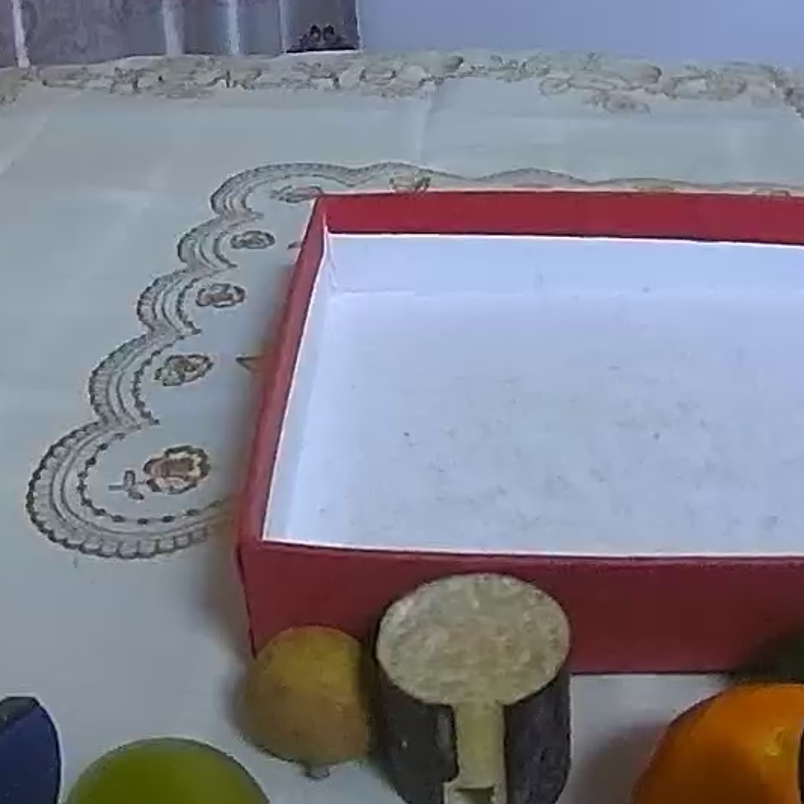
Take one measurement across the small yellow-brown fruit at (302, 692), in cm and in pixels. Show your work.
Physical size ≈ 2.8 cm
Edge pixels: (297, 627), (309, 773)
Size in the image = √((309 - 297)² + (773 - 627)²) = 146 px
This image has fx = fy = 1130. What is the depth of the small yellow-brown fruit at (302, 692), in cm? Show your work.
Distance = focal length × physical size / size in the image = 1130 × 2.8 / 146 = 21.7 cm
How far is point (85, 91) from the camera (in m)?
0.626
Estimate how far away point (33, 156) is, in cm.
52.9
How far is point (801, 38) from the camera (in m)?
1.161
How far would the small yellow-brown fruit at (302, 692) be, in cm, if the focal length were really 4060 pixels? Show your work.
Distance = focal length × physical size / size in the image = 4060 × 2.8 / 146 = 77.9 cm
